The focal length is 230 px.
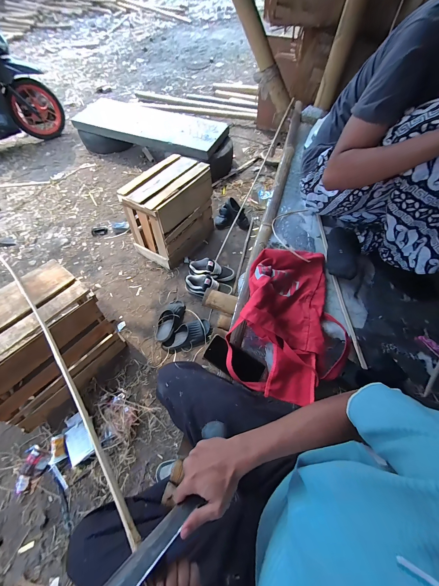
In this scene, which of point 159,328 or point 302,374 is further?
point 159,328

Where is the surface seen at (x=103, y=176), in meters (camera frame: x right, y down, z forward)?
(-1.005, -1.010, 2.003)

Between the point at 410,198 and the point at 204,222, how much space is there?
3.864 feet

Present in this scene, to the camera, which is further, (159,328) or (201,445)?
(159,328)

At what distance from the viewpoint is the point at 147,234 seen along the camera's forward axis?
1390 millimetres

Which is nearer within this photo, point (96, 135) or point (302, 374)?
point (302, 374)

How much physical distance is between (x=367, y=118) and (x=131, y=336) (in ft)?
4.020

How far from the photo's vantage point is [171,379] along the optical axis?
576mm

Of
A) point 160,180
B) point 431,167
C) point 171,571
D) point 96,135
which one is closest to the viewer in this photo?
point 171,571

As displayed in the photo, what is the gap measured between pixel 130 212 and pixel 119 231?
399 millimetres

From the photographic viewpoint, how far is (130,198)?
1.221m

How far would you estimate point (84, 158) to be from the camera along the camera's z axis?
2.129 meters

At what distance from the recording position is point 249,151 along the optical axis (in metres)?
2.168

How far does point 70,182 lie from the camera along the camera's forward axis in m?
1.972

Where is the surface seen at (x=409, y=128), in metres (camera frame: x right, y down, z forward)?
(0.410, -0.356, 0.501)

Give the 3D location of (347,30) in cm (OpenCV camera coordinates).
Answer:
(52.1, -106.4, 93.9)

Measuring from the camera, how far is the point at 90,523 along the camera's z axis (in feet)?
1.457

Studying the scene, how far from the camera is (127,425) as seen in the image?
0.976m

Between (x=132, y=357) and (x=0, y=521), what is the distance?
2.307ft

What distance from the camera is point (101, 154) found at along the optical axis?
83.70 inches

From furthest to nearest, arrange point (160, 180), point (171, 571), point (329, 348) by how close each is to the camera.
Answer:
point (160, 180)
point (329, 348)
point (171, 571)

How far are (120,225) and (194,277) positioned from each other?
0.772m

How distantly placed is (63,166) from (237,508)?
2.652 metres
